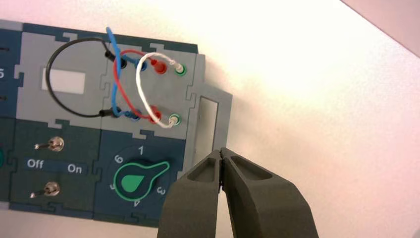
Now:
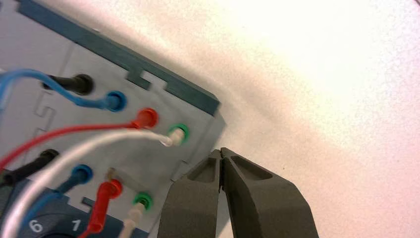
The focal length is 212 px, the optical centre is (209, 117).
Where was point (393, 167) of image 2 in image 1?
[355, 119]
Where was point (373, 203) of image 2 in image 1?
[348, 149]
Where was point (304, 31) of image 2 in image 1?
[273, 35]
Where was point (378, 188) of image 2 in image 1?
[348, 137]
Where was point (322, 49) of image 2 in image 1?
[287, 45]
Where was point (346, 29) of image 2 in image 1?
[300, 30]
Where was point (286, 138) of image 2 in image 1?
[274, 107]
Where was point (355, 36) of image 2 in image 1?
[307, 34]
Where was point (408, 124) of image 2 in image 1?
[357, 87]
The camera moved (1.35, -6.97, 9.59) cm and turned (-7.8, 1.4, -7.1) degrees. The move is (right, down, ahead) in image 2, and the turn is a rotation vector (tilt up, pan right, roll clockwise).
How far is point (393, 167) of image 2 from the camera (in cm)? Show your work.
Same point in image 1: (355, 119)
Lens distortion: small
Without the rotation = (355, 119) rotated by (7.8, -1.4, 7.1) degrees = (348, 108)
Disparity in y = 108 - 167 = -59 px
Pixels from centre = 108 - 117 = -9 px
Depth = (focal length · move down - pixels from centre · move ahead) / disparity = (212 · (-6.97) - (-9) · 9.59) / (-59) = (-1477.64 - (-86.31)) / (-59) = -1391.33 / (-59) = 23.6 cm
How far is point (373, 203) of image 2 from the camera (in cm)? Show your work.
Same point in image 1: (348, 149)
Lens distortion: small
Without the rotation = (348, 149) rotated by (7.8, -1.4, 7.1) degrees = (335, 136)
Disparity in y = 136 - 203 = -67 px
Pixels from centre = 136 - 117 = 19 px
Depth = (focal length · move down - pixels from centre · move ahead) / disparity = (212 · (-6.97) - 19 · 9.59) / (-67) = (-1477.64 - 182.21) / (-67) = -1659.85 / (-67) = 24.8 cm
